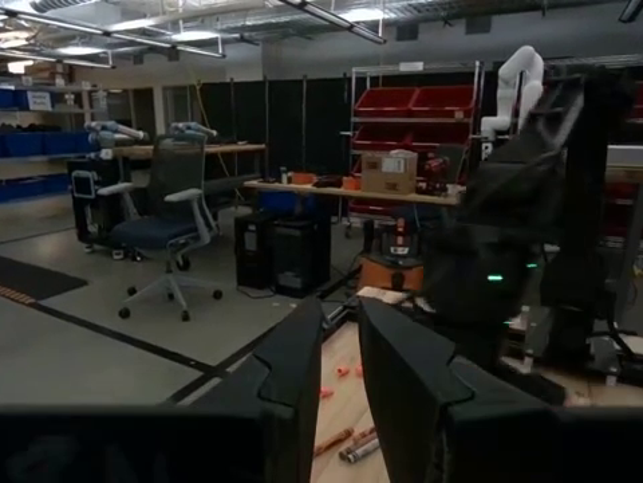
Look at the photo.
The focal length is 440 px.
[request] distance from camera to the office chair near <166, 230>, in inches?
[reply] 108 inches
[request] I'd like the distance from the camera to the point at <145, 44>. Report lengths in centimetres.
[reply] 556 centimetres
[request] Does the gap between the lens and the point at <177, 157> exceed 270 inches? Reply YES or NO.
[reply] NO
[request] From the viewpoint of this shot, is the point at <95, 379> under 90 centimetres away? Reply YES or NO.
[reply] NO
